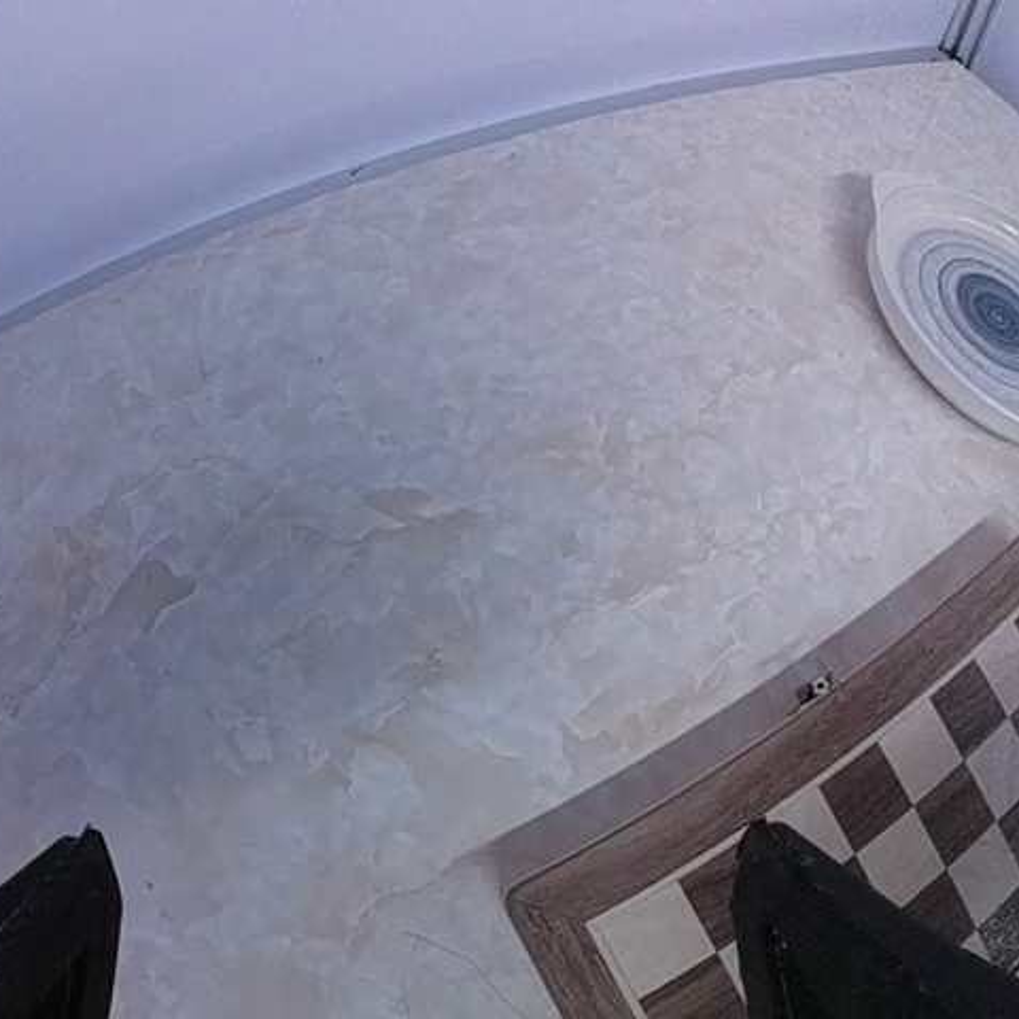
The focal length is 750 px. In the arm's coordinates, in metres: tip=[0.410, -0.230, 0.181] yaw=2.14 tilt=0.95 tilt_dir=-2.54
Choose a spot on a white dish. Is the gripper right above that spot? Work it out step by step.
White dish: at (983, 302)
Spot straight below the gripper: (447, 879)
Offset right in the picture ≈ 0.328 m
Offset up in the picture ≈ 0.258 m
Picture right, in the arm's axes = (cos(yaw), sin(yaw)) = (cos(2.14), sin(2.14)) = (-0.539, 0.842)
Picture up, in the arm's axes = (-sin(yaw), cos(yaw)) = (-0.842, -0.539)
Move = offset right × picture right + offset up × picture up = 0.328 × (-0.539, 0.842) + 0.258 × (-0.842, -0.539) = (-0.394, 0.137) m
Target = tip + move = (0.410, -0.230) + (-0.394, 0.137) = (0.016, -0.093) m
Distance to move = √((-0.394)² + 0.137²) = 0.417 m
Lined up (within 0.02 m)? 0.417 ≥ 0.02, so no
